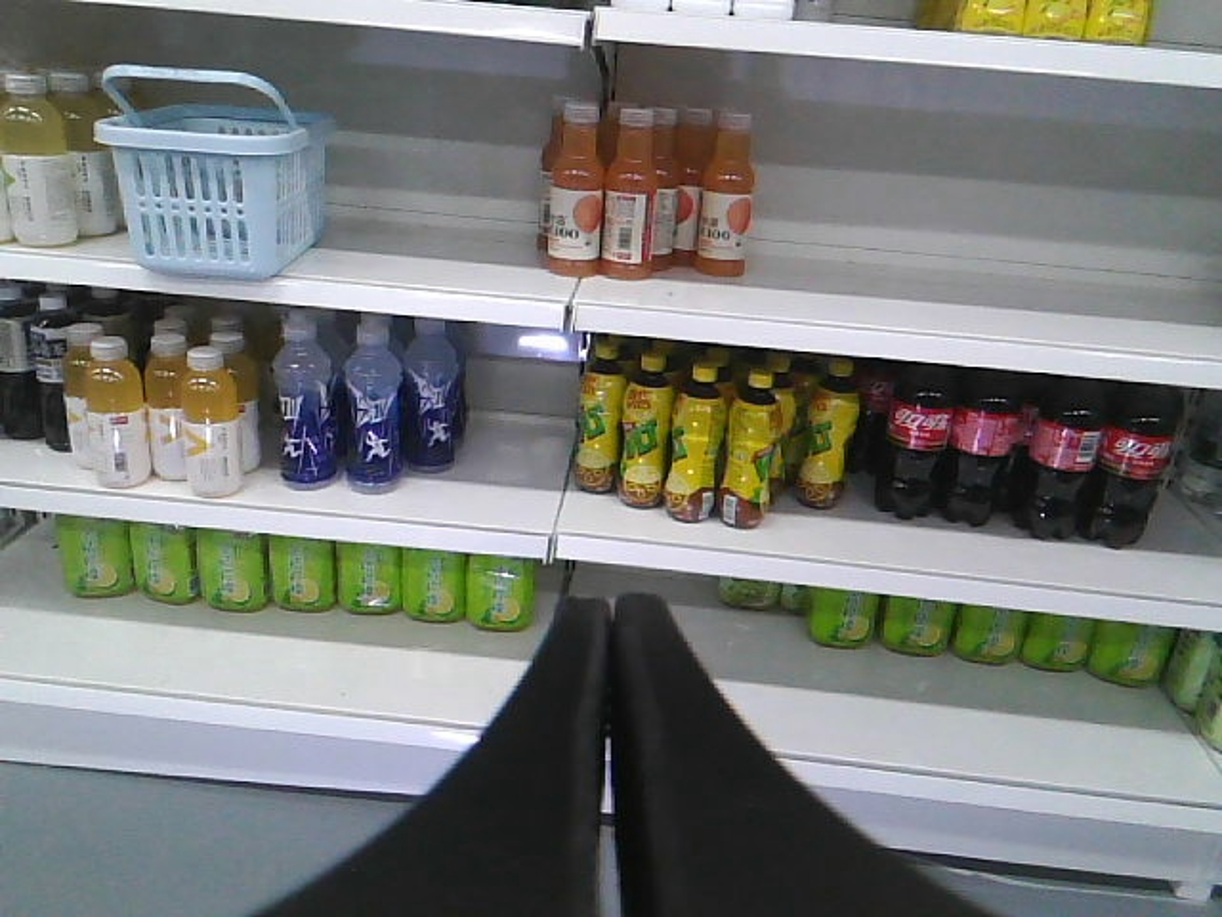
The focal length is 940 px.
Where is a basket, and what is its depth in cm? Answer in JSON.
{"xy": [218, 180], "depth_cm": 98.0}
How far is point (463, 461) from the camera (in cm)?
133.9
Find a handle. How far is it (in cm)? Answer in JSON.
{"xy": [121, 71], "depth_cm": 94.5}
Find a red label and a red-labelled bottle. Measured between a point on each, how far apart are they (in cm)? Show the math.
Red label: pixel (1138, 457), depth ≈ 117.5 cm
Red-labelled bottle: pixel (1142, 419), depth ≈ 117.7 cm
Gap across the image ≈ 4.8 cm
Depth gap = 117.7 − 117.5 = 0.2 cm
Straight-line distance = √(gap across the image² + depth gap²) = √(4.8² + 0.2²) = 4.8 cm
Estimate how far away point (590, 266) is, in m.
1.155
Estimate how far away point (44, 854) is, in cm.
116.7
